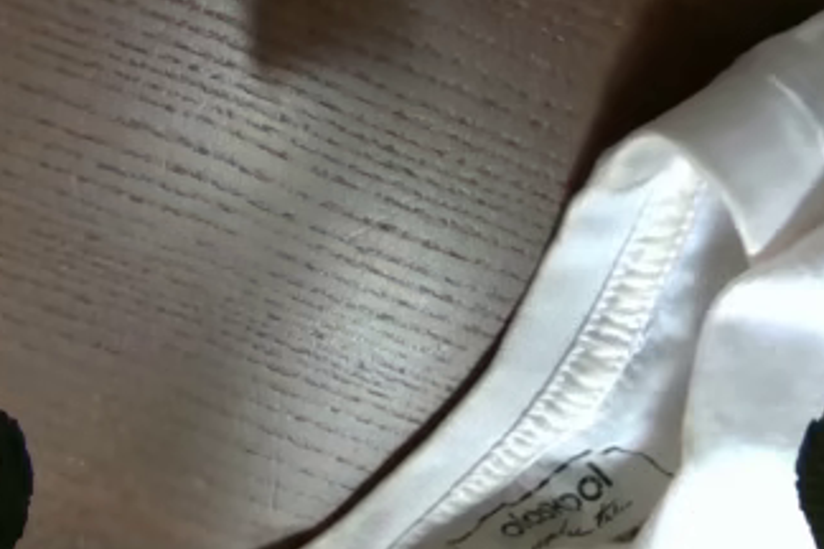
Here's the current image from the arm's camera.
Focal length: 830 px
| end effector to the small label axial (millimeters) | 53 |
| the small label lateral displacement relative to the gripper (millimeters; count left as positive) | -37 |
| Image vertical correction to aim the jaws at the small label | down |
